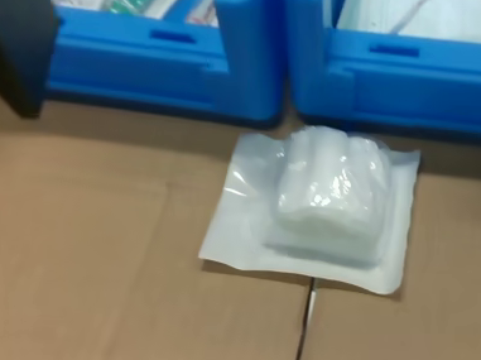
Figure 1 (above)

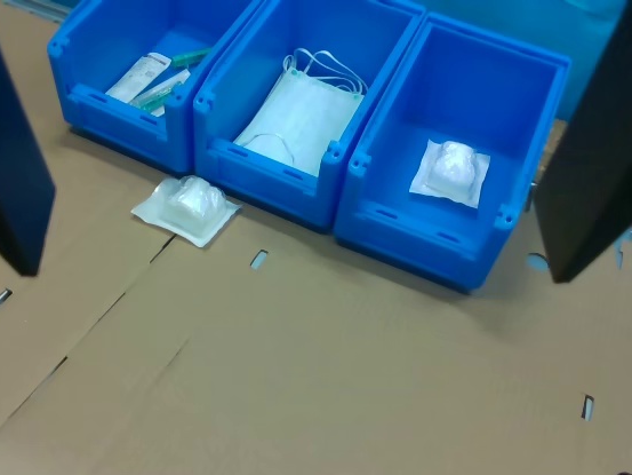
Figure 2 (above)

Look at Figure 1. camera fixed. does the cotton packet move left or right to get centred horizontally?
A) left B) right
A
